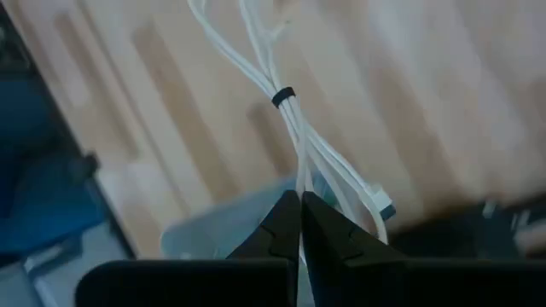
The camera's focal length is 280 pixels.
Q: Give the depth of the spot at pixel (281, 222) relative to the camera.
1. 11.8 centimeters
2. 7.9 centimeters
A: 2.
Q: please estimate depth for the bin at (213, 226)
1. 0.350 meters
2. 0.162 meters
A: 1.
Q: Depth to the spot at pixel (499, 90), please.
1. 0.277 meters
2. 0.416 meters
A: 1.
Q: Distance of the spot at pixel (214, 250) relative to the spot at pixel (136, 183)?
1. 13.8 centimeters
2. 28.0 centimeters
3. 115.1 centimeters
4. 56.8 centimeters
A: 1.
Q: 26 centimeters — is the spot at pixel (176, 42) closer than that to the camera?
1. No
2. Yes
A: 1.
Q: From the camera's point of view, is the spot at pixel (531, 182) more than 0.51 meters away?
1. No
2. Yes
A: 1.
